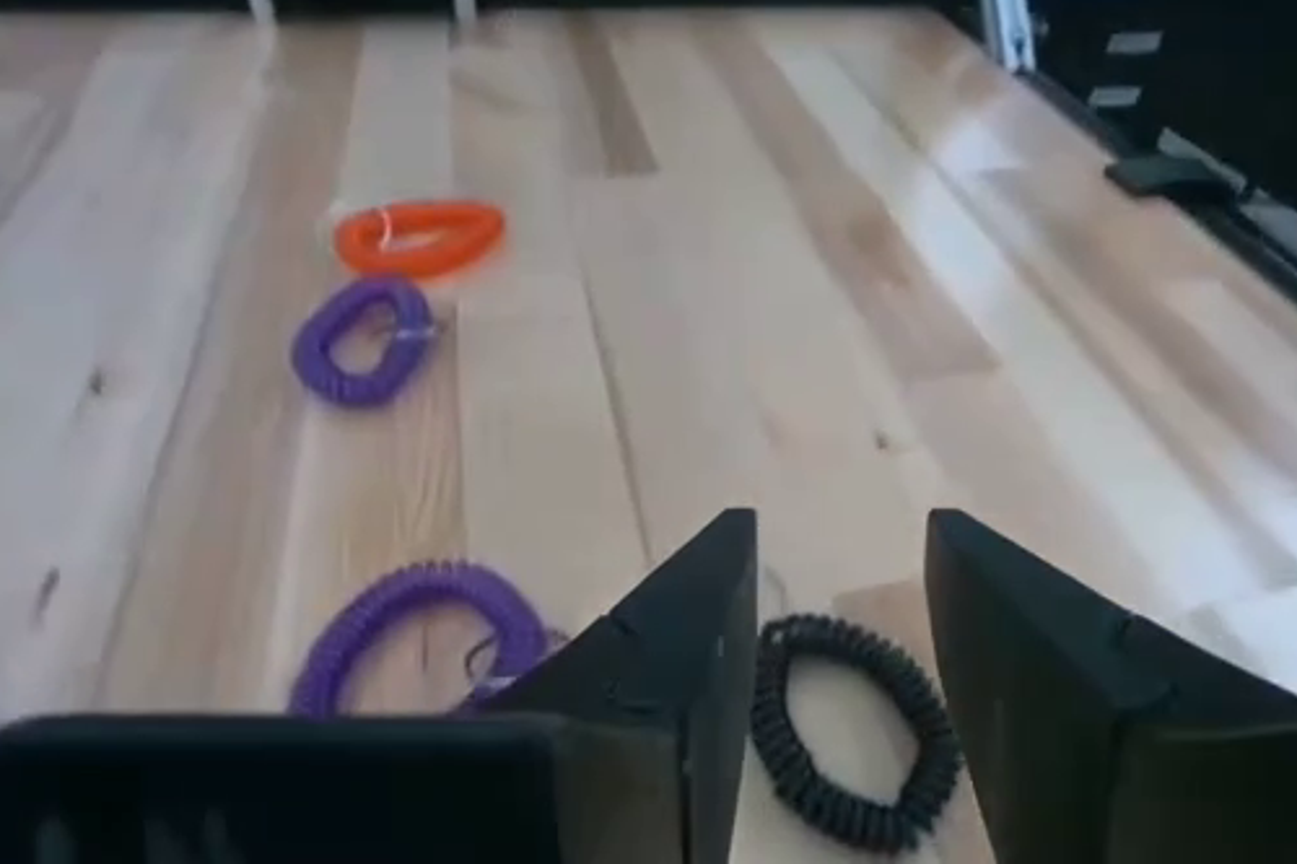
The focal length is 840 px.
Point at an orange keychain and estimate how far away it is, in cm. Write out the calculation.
Pixel: (468, 224)
Edge pixels: (335, 245), (501, 235)
Apparent size = sqrt((501 - 335)^2 + (245 - 235)^2) = 166 px
Physical size ≈ 5.8 cm
Depth = focal length * physical size / apparent size = 840 * 5.8 / 166 = 29.3 cm
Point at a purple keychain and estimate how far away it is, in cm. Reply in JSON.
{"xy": [359, 393], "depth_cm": 25.2}
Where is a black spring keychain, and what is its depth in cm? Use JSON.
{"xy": [878, 826], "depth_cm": 17.4}
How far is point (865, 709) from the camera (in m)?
0.195
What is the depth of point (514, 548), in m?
0.220
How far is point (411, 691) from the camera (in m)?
0.189
